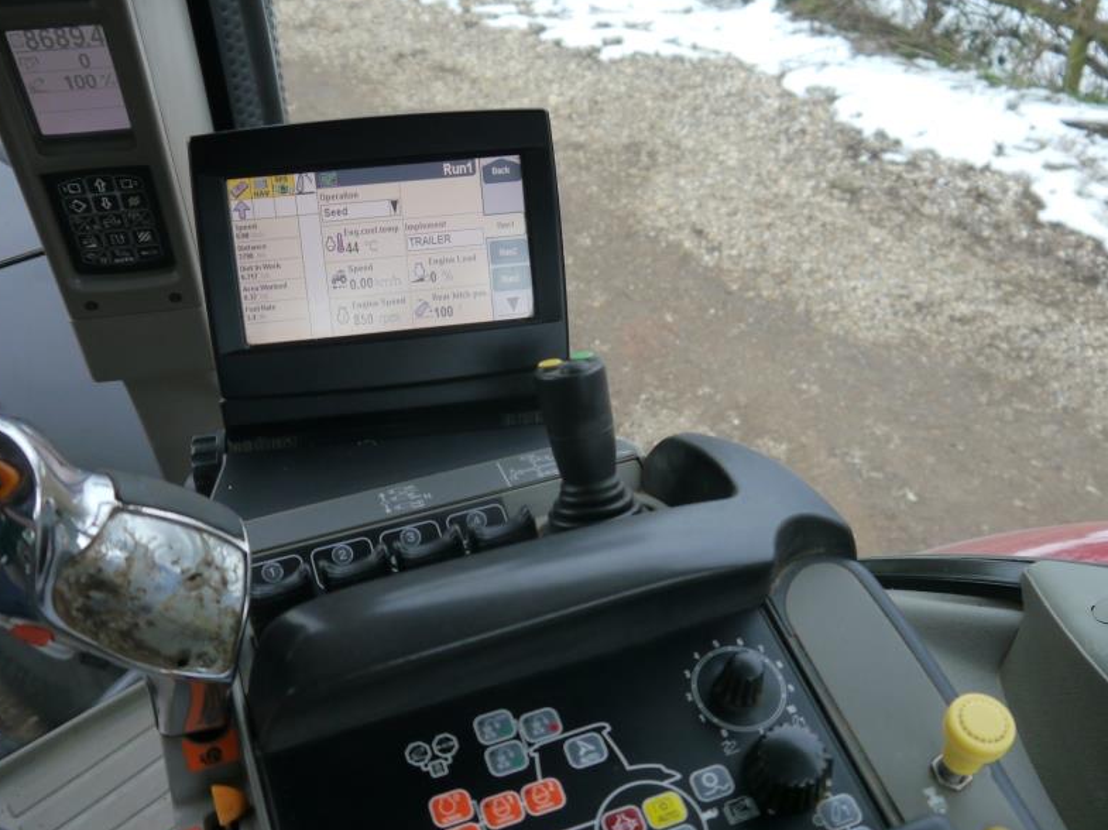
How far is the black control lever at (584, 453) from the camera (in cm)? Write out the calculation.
Endpoints: (571, 357), (591, 525)
Physical span ≈ 8.5 cm
Apparent span = √((591 - 571)² + (525 - 357)²) = 169 px
Focal length ≈ 1170 px
Depth = focal length · physical span / apparent span = 1170 · 8.5 / 169 = 58.8 cm
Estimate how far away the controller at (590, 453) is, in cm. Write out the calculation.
Endpoints: (571, 357), (593, 524)
Physical span ≈ 8.5 cm
Apparent span = √((593 - 571)² + (524 - 357)²) = 168 px
Depth = focal length · physical span / apparent span = 1170 · 8.5 / 168 = 59.2 cm
